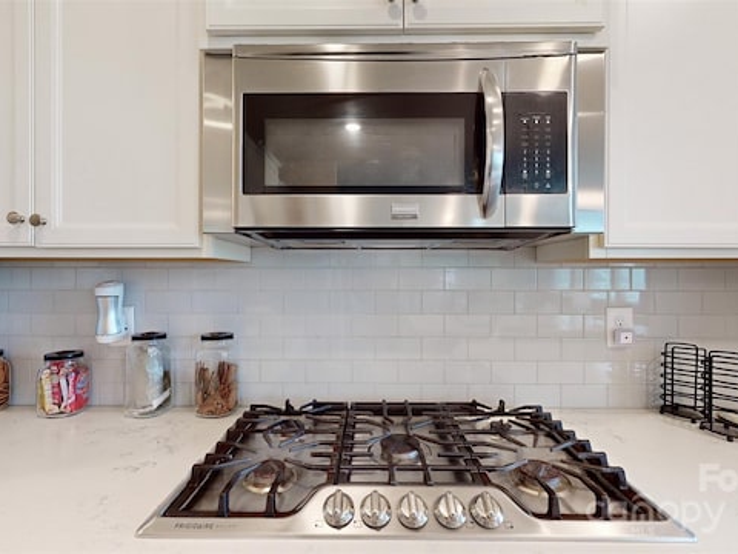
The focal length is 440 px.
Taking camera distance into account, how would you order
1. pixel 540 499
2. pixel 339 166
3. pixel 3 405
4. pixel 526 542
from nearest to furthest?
1. pixel 526 542
2. pixel 540 499
3. pixel 339 166
4. pixel 3 405

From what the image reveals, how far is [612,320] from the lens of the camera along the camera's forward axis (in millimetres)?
1376

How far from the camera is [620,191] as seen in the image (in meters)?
1.06

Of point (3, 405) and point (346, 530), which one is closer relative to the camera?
point (346, 530)

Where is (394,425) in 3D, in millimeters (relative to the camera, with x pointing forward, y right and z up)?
(1187, 67, -396)

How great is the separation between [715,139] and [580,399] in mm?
791

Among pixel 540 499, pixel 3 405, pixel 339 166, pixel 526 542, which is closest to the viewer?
pixel 526 542

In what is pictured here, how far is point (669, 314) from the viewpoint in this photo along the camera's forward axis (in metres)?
1.38

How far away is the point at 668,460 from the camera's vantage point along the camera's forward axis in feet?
3.28

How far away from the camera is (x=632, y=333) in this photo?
1.37 m

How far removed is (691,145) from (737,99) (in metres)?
0.15

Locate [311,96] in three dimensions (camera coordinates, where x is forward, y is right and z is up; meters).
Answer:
(1.01, -0.13, 0.41)

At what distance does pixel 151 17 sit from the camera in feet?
3.44

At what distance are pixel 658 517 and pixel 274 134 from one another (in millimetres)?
1047

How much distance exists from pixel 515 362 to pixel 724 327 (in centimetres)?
65

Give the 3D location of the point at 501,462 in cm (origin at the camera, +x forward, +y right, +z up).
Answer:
(98, 29, -41)

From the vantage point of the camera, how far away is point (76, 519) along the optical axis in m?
0.76

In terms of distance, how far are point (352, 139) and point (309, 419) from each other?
749mm

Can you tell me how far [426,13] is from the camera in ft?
3.34

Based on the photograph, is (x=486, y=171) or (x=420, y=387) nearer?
(x=486, y=171)

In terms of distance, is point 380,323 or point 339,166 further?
point 380,323

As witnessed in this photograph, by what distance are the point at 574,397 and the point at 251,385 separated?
1.00 m

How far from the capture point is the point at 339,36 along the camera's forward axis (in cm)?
105
